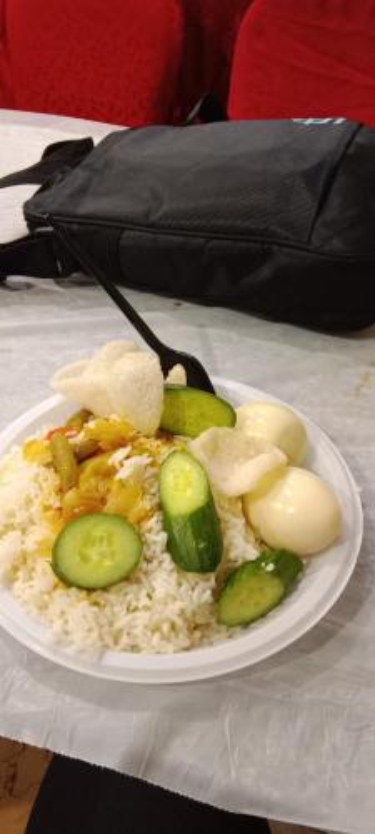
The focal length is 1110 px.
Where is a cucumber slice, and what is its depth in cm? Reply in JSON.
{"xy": [189, 514], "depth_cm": 58.9}
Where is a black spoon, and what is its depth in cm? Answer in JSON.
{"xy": [155, 344], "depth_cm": 74.2}
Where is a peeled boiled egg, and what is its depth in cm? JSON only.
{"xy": [294, 511], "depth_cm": 61.0}
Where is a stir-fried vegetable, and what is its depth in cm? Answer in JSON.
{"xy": [64, 461], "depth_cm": 63.1}
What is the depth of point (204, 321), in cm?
87.5
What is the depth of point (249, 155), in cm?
82.8
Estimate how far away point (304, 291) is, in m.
0.802
